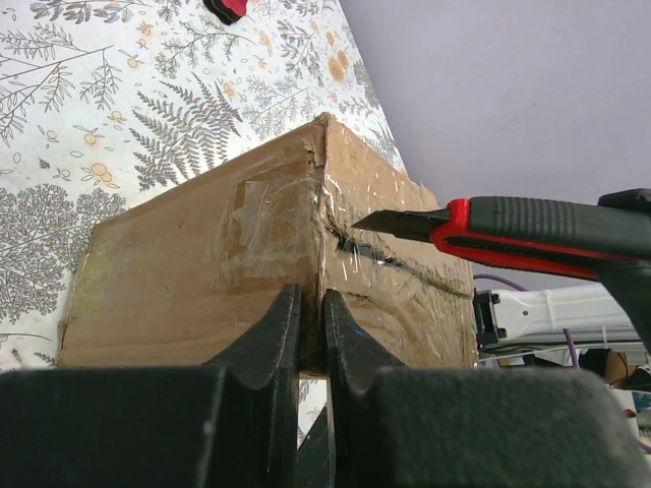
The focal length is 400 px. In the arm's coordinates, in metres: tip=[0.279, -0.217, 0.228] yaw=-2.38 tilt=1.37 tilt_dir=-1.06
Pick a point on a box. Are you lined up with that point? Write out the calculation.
Box: at (181, 271)
Spot straight below the gripper: (78, 341)
Gap right in the picture ≈ -0.013 m (as if seen from straight overhead; perspective puts the point's pixel right of the landing spot)
Gap up in the picture ≈ 0.020 m
Picture right, in the arm's axes = (cos(yaw), sin(yaw)) = (cos(-2.38), sin(-2.38)) = (-0.724, -0.690)
Picture up, in the arm's axes = (-sin(yaw), cos(yaw)) = (0.690, -0.724)
Move = gap right · picture right + gap up · picture up = -0.013 · (-0.724, -0.690) + 0.020 · (0.690, -0.724) = (0.023, -0.006) m
Target = tip + move = (0.279, -0.217) + (0.023, -0.006) = (0.302, -0.223) m
Distance to move = √(0.023² + (-0.006)²) = 0.024 m
Lined up (within 0.02 m)? 0.024 ≥ 0.02, so no
